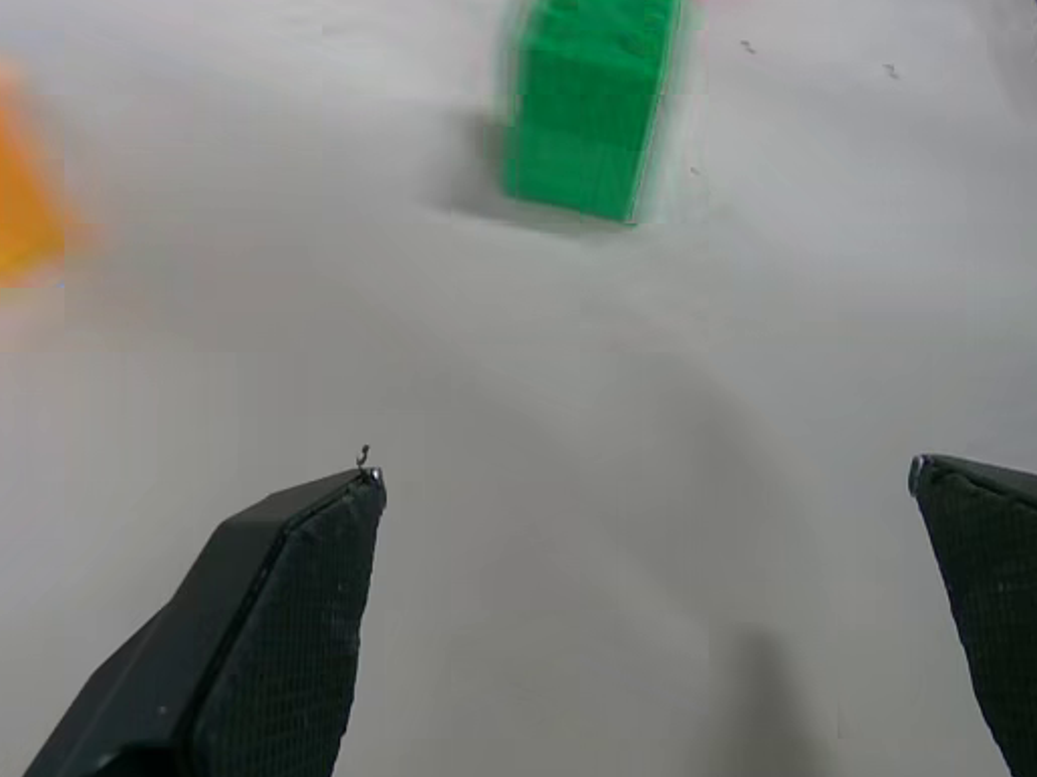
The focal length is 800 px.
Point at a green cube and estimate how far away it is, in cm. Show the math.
Pixel: (593, 87)
Endpoints: (512, 66), (662, 97)
Size in the image = √((662 - 512)² + (97 - 66)²) = 153 px
Real size ≈ 3.3 cm
Distance from the camera = focal length × real size / size in the image = 800 × 3.3 / 153 = 17.3 cm
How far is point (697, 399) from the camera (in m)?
0.163
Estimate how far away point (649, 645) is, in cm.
13.0
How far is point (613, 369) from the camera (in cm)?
16.6
